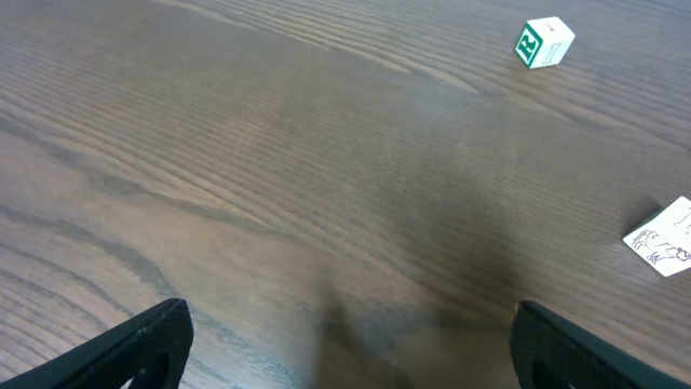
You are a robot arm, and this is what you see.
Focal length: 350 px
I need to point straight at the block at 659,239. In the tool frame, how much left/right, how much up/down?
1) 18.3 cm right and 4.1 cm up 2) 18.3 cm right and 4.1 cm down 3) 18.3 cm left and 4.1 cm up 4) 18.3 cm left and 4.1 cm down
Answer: 2)
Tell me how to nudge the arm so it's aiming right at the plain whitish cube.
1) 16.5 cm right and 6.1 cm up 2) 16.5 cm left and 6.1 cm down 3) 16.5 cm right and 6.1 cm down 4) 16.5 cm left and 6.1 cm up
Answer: 1)
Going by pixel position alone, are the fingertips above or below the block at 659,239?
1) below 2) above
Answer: 1)
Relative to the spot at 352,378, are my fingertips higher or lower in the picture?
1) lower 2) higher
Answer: 2)
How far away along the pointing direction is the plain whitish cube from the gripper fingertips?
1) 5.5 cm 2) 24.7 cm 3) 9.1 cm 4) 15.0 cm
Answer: 2)
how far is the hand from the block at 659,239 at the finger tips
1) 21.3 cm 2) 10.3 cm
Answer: 1)
